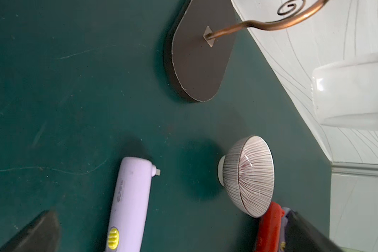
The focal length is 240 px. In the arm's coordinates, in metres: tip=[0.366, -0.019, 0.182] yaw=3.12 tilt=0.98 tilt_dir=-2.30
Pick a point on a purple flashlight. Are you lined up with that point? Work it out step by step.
Purple flashlight: pixel (129, 225)
Spot straight below the gripper: (40, 182)
Gap right in the image: about 0.075 m
Gap up in the image: about -0.041 m
Image right, in the arm's axes = (cos(yaw), sin(yaw)) = (cos(3.12), sin(3.12)) = (-1.000, 0.022)
Image up, in the arm's axes = (-sin(yaw), cos(yaw)) = (-0.022, -1.000)
Move = gap right * image right + gap up * image up = 0.075 * (-1.000, 0.022) + (-0.041) * (-0.022, -1.000) = (-0.074, 0.043) m
Target = tip + move = (0.366, -0.019) + (-0.074, 0.043) = (0.292, 0.024) m
Length of the move = sqrt((-0.074)^2 + 0.043^2) = 0.086 m
Lined up (within 0.02 m)? 0.086 >= 0.02, so no
